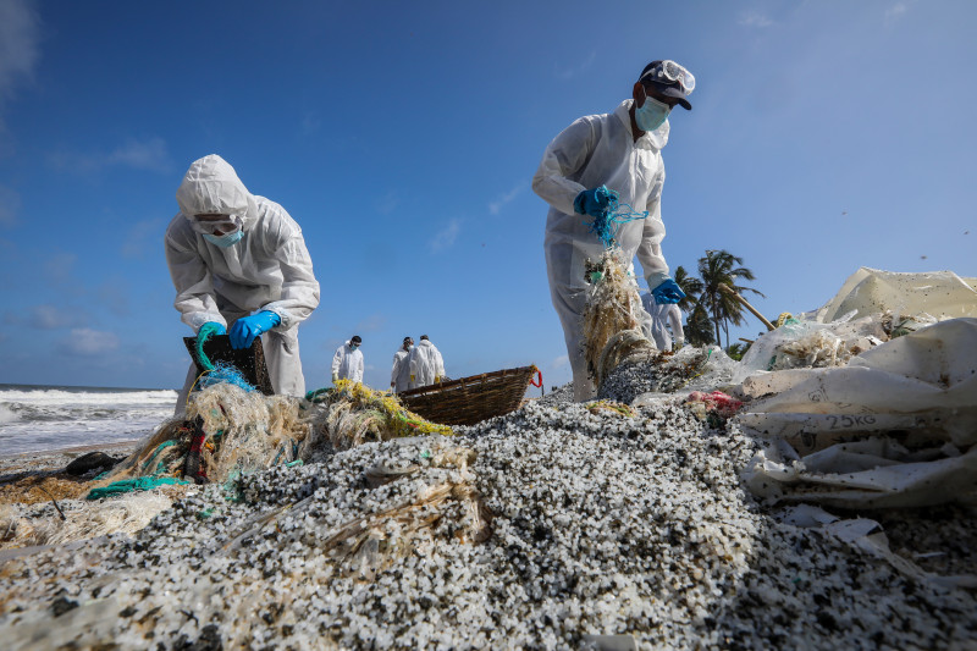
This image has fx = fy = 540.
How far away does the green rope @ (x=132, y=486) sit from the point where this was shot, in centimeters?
~141.1 centimeters

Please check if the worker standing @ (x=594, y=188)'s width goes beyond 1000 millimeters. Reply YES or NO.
NO

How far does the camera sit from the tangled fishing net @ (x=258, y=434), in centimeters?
~164.3 centimeters

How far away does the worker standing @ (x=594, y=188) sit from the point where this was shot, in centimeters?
~247.7 centimeters

